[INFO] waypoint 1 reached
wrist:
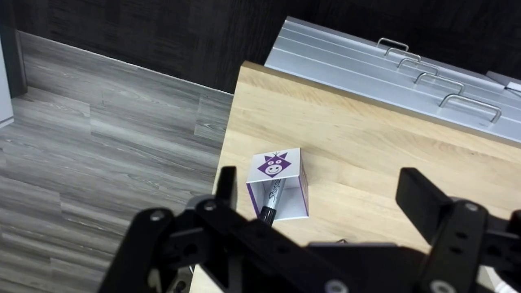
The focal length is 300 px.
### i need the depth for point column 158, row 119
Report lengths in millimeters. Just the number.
1473

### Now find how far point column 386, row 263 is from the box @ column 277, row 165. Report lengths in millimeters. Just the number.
372

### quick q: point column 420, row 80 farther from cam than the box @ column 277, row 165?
yep

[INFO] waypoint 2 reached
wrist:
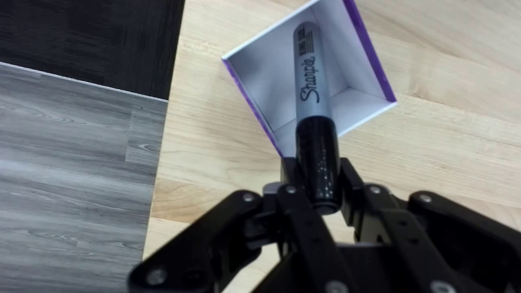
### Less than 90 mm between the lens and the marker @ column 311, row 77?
nope

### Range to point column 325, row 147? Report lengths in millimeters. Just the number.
153

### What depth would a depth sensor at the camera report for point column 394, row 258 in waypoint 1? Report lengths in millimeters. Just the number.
91

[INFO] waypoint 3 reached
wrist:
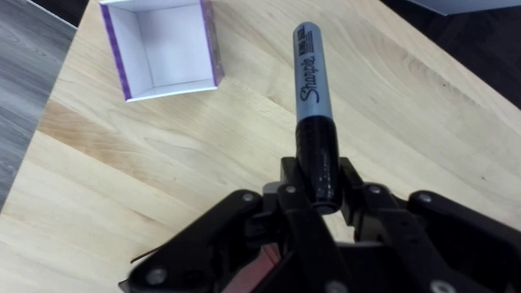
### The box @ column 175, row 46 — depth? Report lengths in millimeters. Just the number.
318

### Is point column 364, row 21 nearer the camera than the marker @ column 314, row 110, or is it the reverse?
marker @ column 314, row 110

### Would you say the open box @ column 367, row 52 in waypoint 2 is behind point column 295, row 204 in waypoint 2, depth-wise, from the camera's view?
yep

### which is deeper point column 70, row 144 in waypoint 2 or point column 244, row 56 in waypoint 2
point column 70, row 144 in waypoint 2

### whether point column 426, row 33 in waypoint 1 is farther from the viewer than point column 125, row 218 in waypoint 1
nope

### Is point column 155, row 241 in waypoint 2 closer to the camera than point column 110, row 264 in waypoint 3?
yep

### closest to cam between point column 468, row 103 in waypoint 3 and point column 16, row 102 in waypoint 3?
point column 468, row 103 in waypoint 3

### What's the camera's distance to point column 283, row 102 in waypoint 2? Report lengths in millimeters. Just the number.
257

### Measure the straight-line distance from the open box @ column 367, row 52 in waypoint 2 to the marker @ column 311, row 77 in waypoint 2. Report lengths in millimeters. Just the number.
41

